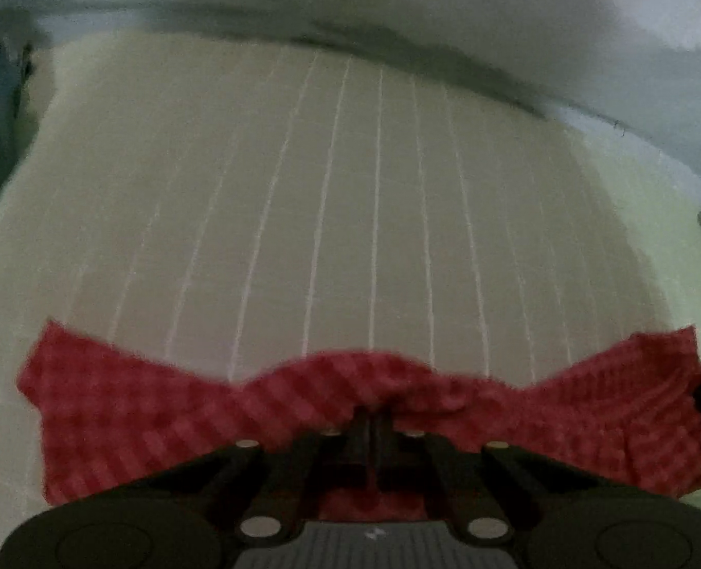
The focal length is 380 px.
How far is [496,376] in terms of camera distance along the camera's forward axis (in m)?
0.23

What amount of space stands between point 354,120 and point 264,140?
0.306 feet

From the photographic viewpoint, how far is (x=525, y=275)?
28.7 cm

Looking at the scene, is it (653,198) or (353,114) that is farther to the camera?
(653,198)

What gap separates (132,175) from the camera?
0.25 m

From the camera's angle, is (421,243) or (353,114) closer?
(421,243)

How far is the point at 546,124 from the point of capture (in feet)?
1.51

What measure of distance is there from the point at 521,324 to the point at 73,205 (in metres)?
0.35

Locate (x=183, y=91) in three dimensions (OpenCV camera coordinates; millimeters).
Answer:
(-167, -191, 315)

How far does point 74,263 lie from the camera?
205mm

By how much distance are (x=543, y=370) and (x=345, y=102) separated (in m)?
0.31

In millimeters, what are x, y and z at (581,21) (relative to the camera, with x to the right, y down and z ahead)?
(280, -339, 325)

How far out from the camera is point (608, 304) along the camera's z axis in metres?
0.30

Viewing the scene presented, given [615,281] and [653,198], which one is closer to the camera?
[615,281]

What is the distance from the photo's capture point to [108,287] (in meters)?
0.20

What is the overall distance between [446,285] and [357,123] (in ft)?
0.59

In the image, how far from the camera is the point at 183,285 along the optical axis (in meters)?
0.22

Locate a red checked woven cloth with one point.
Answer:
(292, 414)
